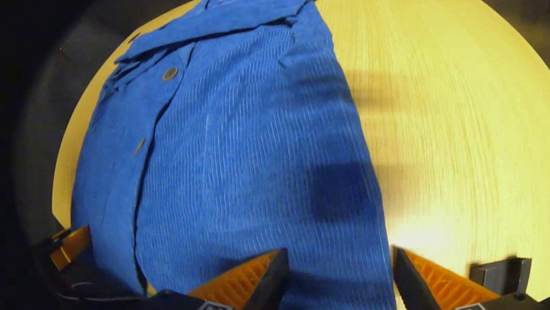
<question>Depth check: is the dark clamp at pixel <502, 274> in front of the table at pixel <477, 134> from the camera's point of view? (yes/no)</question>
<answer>yes</answer>
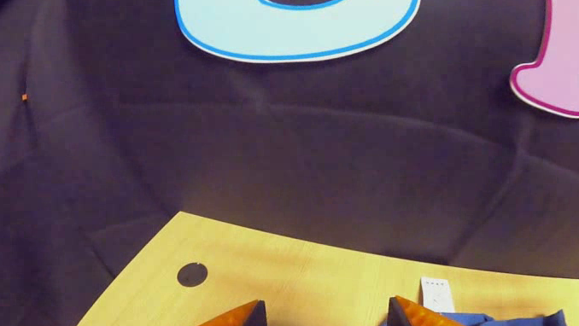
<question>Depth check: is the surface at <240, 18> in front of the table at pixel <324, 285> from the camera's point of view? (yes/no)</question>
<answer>yes</answer>
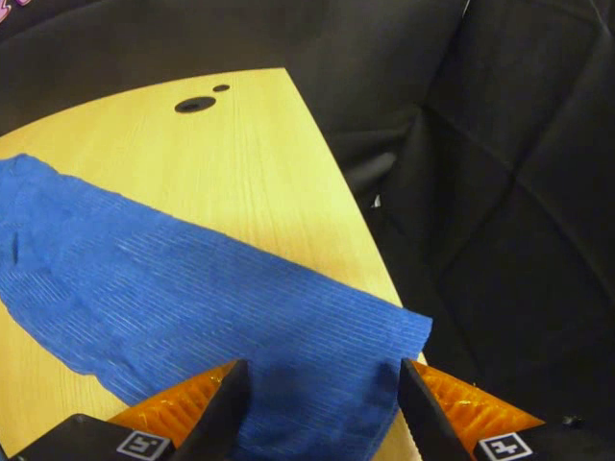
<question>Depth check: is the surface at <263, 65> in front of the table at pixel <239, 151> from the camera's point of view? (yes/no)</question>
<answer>no</answer>
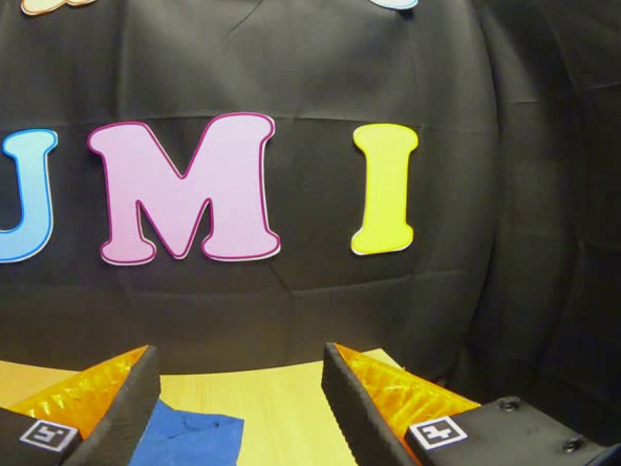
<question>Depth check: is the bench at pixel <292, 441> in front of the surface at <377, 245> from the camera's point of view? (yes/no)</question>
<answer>yes</answer>
